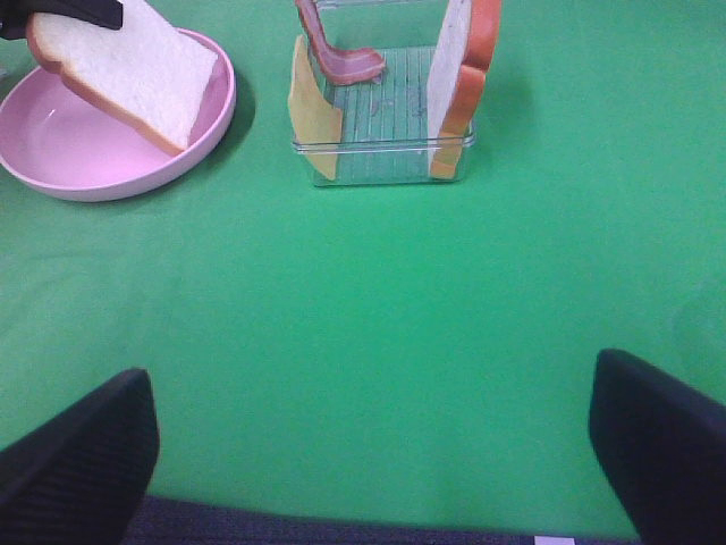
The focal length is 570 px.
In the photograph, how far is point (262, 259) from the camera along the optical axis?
408 millimetres

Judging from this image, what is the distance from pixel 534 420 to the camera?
32.7 centimetres

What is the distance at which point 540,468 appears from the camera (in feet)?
1.026

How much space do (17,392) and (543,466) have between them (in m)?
0.327

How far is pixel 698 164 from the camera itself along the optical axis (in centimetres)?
42.0

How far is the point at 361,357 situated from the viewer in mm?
359

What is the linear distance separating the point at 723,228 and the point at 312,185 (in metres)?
0.290

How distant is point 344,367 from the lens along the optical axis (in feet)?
1.168

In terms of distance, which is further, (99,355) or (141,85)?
(141,85)

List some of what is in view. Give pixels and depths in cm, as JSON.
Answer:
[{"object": "held slice", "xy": [131, 68], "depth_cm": 43.6}]

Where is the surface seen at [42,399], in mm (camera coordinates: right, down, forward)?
(-203, 93, 364)

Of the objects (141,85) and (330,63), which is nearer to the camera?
(141,85)

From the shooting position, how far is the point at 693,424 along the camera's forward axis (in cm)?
8.7

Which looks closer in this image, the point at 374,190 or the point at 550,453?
the point at 550,453

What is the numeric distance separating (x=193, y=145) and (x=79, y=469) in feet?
1.254

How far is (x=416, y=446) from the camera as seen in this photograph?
325 mm

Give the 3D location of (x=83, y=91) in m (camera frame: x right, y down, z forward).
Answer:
(-0.200, -0.116, 0.411)

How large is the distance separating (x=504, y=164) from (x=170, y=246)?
0.852ft
